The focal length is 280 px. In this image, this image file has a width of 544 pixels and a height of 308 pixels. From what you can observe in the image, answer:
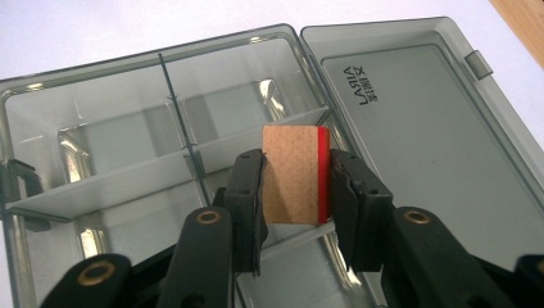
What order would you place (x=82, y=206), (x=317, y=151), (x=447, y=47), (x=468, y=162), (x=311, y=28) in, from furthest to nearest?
(x=447, y=47) > (x=468, y=162) > (x=311, y=28) > (x=82, y=206) > (x=317, y=151)

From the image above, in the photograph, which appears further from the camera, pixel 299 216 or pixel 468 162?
pixel 468 162

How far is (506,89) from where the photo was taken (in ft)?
0.675

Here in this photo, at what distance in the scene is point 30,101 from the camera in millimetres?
114

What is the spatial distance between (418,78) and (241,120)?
121 millimetres

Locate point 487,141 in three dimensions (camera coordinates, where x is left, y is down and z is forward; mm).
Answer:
(-141, -8, 180)

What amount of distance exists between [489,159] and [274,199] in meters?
0.164

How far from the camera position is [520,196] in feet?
0.562

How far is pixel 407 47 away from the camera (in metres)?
0.187

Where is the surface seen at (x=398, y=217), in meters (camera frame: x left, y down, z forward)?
(-0.030, 0.015, 0.067)

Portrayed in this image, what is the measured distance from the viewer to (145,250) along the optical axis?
0.132 meters

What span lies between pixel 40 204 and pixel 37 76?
0.168 ft

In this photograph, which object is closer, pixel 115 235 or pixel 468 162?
pixel 115 235

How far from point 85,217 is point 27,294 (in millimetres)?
35

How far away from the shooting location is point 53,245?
12.7 centimetres

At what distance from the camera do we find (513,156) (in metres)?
0.179

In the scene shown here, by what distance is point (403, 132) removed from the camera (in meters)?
0.167
